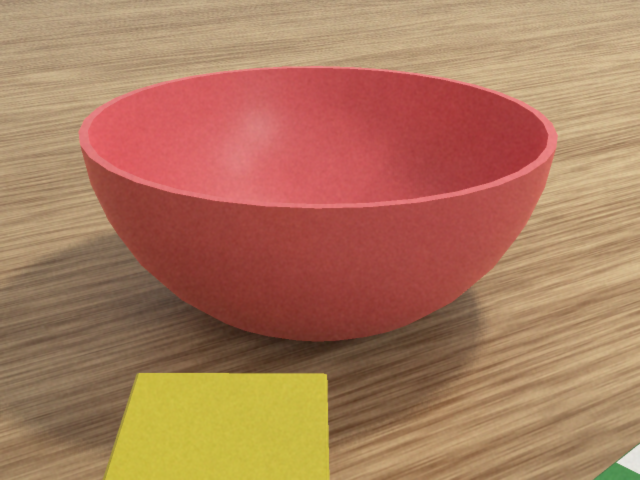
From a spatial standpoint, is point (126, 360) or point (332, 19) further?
point (332, 19)

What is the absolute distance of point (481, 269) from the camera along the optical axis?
0.968ft

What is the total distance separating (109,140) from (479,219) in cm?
14.1

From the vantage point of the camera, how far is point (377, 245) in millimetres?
261

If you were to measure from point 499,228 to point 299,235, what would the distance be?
64 mm

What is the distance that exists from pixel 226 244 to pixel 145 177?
105mm

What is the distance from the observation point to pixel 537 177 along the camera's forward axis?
11.33 inches

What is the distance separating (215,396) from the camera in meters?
0.211

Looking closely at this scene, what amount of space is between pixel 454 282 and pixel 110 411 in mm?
110

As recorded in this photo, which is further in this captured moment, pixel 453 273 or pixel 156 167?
pixel 156 167

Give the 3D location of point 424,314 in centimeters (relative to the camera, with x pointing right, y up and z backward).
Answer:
(3.3, -2.4, -30.2)

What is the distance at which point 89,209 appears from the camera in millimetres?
427

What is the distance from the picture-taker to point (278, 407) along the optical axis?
208 mm

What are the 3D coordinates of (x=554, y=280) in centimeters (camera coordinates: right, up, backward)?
(9.0, -1.5, -36.4)

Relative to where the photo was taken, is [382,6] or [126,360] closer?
[126,360]

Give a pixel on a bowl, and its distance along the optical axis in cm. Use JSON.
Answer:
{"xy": [317, 162], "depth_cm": 39.9}

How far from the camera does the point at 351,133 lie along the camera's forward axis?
399mm

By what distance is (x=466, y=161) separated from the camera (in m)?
0.372
